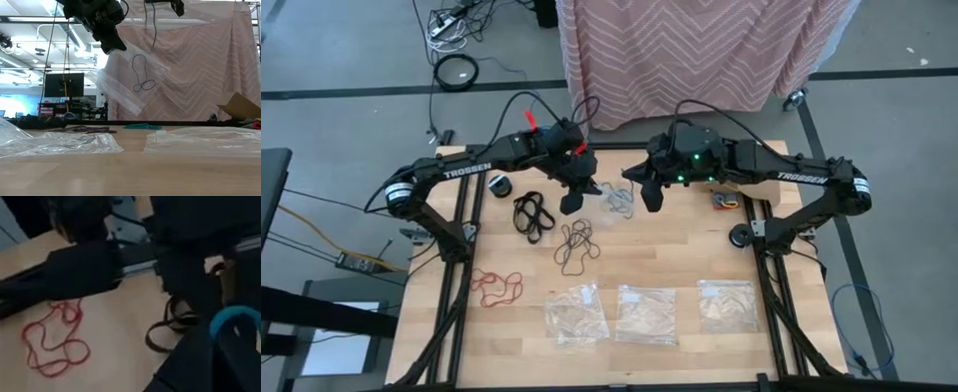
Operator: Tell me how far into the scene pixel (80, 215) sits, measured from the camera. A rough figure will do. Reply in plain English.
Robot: The z-distance from the camera to pixel (80, 215) is 57cm.
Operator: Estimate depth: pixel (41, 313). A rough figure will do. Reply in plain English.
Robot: From where the picture was taken, pixel (41, 313) is about 65cm away.
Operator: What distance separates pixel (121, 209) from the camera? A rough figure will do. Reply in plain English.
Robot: The camera is separated from pixel (121, 209) by 72cm.
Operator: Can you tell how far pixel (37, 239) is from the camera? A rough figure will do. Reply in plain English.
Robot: Measured from the camera, pixel (37, 239) is 79cm away.
